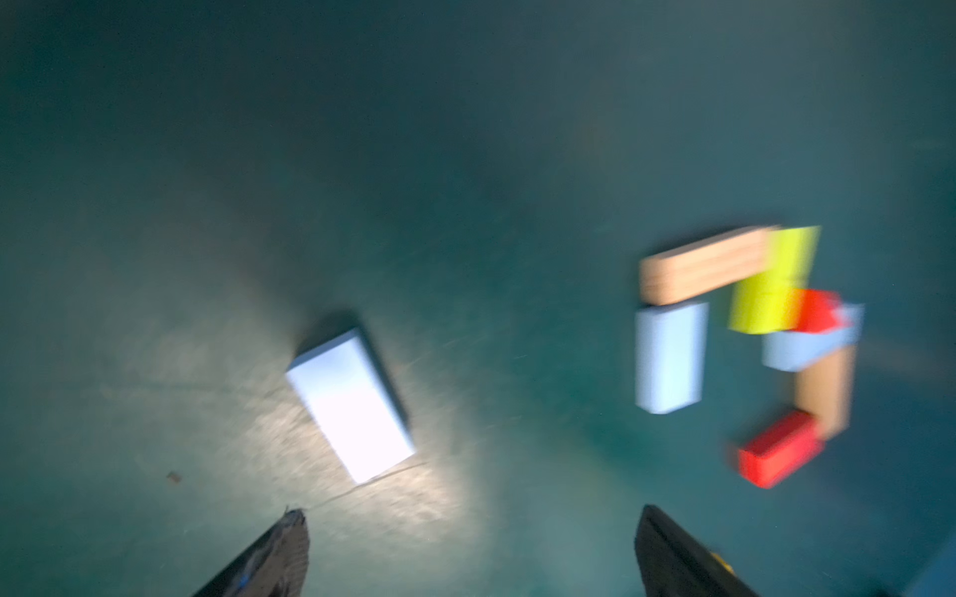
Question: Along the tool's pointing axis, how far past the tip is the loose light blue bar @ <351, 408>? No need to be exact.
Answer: Roughly 2 inches.

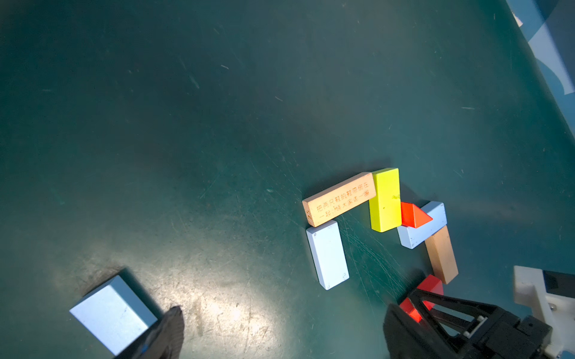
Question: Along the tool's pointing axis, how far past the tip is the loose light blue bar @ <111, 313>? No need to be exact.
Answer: Roughly 1 inch.

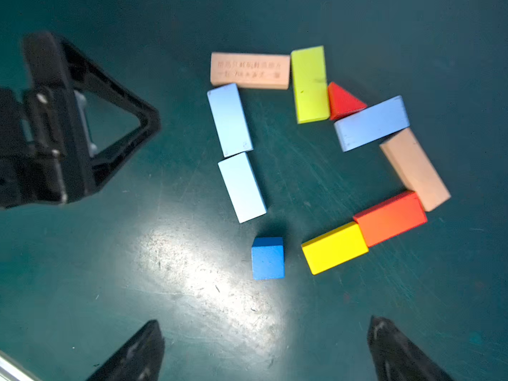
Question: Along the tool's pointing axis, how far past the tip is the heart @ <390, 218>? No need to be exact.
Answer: Roughly 5 inches.

